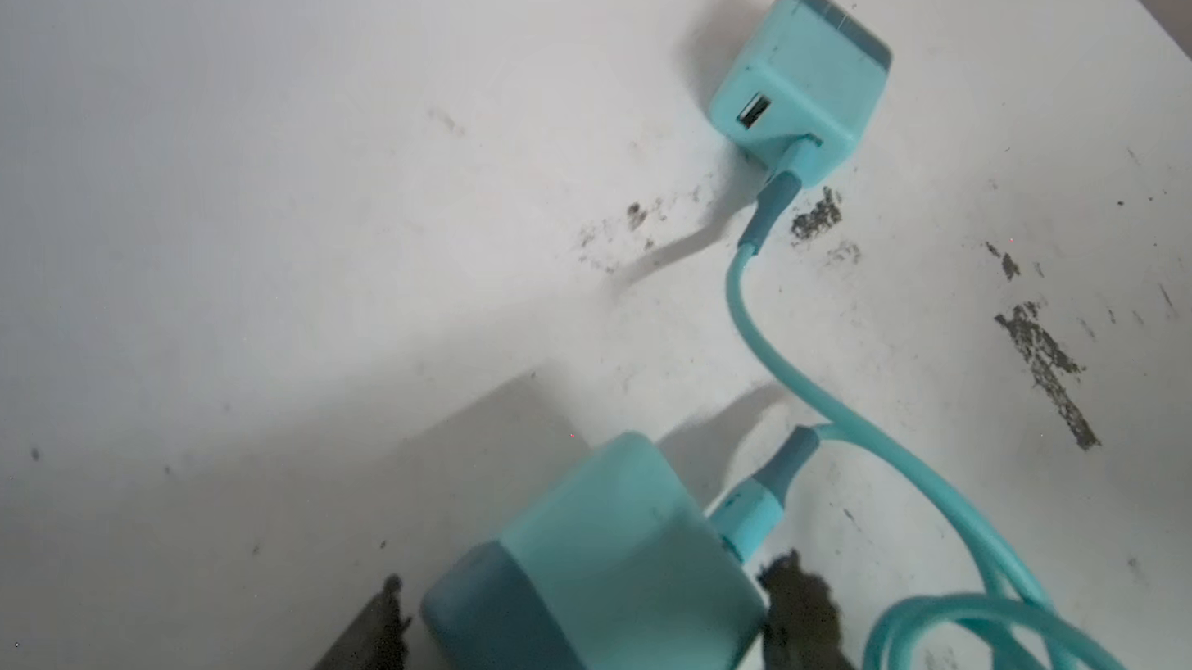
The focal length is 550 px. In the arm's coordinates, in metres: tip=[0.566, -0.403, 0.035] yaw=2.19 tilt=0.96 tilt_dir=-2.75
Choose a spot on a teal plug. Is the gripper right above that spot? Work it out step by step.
Teal plug: at (612, 549)
Spot straight below the gripper: (573, 625)
Gap right in the image ≈ 0.003 m
Gap up in the image ≈ 0.010 m
Image right, in the arm's axes = (cos(yaw), sin(yaw)) = (cos(2.19), sin(2.19)) = (-0.580, 0.814)
Image up, in the arm's axes = (-sin(yaw), cos(yaw)) = (-0.814, -0.580)
Move = gap right × image right + gap up × image up = 0.003 × (-0.580, 0.814) + 0.010 × (-0.814, -0.580) = (-0.010, -0.003) m
Target = tip + move = (0.566, -0.403) + (-0.010, -0.003) = (0.556, -0.406) m
Length of the move = √((-0.010)² + (-0.003)²) = 0.010 m
Lined up (within 0.02 m)? 0.010 < 0.02, so yes
